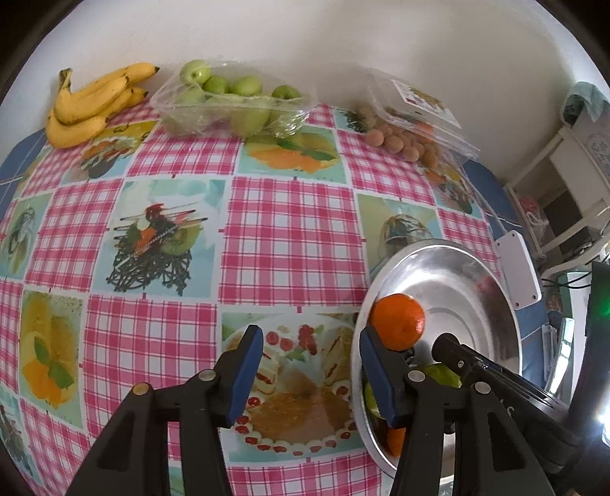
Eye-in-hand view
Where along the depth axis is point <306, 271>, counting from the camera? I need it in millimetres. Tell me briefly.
From the lens, point <306, 271> is about 191 mm away.
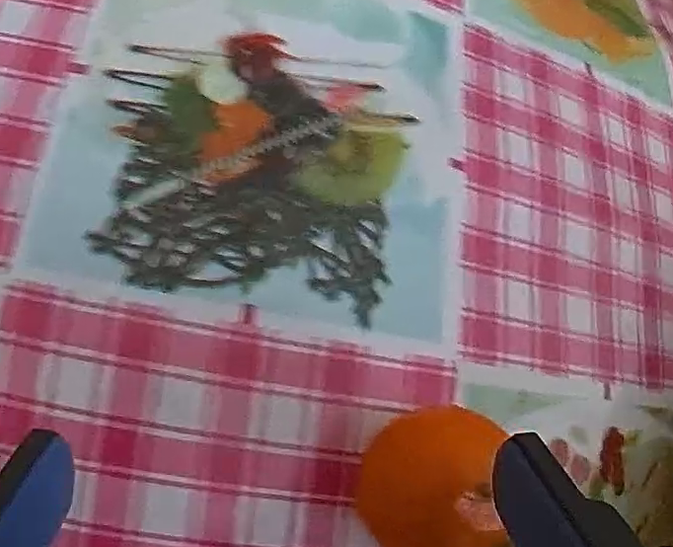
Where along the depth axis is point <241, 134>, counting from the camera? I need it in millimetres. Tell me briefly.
From the lens, point <241, 134> is about 166 mm away.
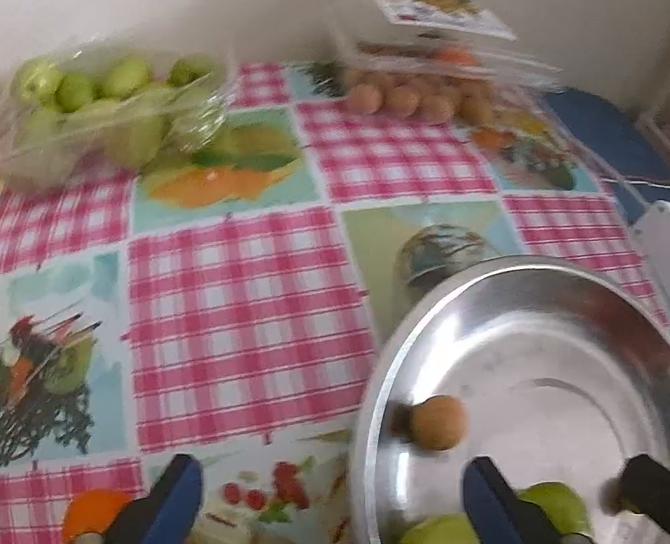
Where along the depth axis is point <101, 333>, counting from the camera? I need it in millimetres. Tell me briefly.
From the lens, point <101, 333> is about 191 mm away.
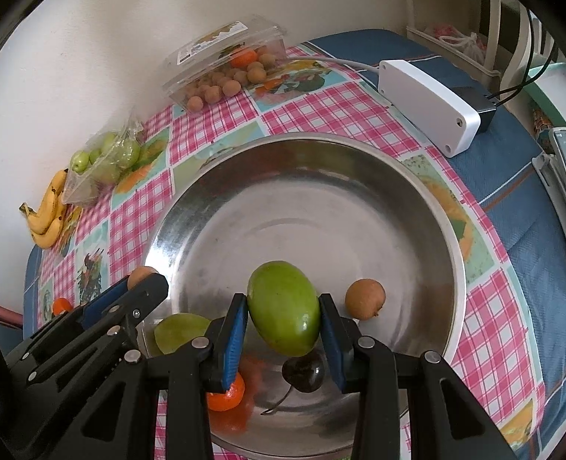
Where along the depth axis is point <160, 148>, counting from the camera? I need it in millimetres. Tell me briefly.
From the lens, point <160, 148> is about 284 mm away.
